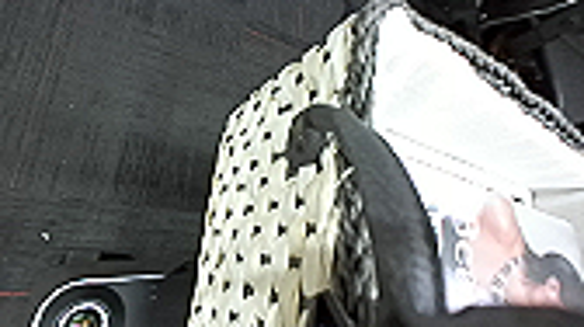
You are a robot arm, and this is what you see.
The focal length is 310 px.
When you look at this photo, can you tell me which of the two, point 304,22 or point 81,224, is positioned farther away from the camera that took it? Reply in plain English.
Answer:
Between point 304,22 and point 81,224, the object deeper in the scene is point 304,22.
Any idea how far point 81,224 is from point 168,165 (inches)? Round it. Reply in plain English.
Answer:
The Euclidean distance from point 81,224 to point 168,165 measures 9 inches.
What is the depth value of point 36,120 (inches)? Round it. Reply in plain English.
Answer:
Point 36,120 lies at roughly 26 inches from the camera.
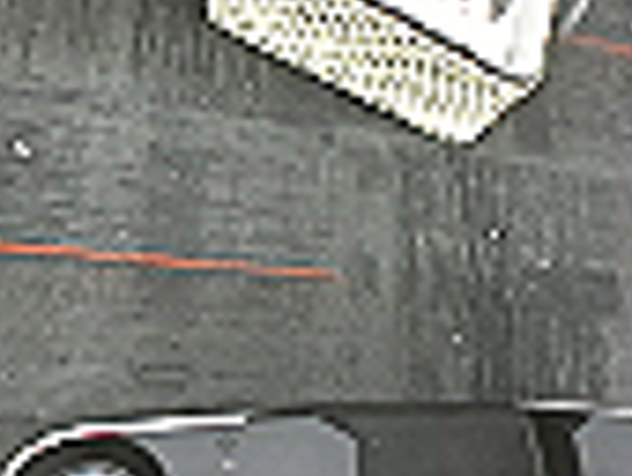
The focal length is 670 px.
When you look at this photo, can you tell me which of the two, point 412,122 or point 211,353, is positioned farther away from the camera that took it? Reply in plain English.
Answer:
Between point 412,122 and point 211,353, the object deeper in the scene is point 412,122.
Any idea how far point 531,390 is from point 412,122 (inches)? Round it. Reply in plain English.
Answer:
The Euclidean distance from point 531,390 to point 412,122 measures 15 inches.
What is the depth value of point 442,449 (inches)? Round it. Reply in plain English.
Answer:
Point 442,449 lies at roughly 21 inches from the camera.
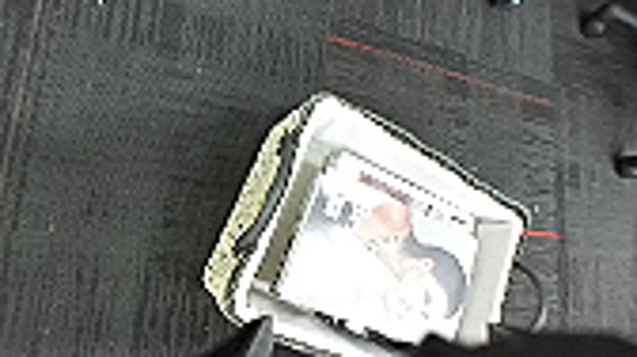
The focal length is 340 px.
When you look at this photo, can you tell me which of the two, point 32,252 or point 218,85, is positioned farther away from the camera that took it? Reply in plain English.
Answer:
Between point 32,252 and point 218,85, the object deeper in the scene is point 218,85.
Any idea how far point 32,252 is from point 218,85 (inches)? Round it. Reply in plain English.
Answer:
The Euclidean distance from point 32,252 to point 218,85 measures 13 inches.
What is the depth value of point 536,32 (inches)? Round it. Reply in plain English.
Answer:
Point 536,32 lies at roughly 34 inches from the camera.
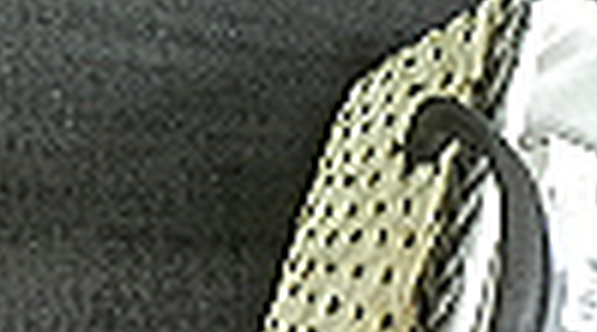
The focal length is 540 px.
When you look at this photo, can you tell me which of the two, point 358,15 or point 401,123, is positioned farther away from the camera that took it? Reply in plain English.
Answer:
Between point 358,15 and point 401,123, the object deeper in the scene is point 358,15.
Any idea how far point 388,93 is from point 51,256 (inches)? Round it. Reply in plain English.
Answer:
The Euclidean distance from point 388,93 to point 51,256 measures 8 inches.
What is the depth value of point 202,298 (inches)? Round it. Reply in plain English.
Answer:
Point 202,298 lies at roughly 13 inches from the camera.
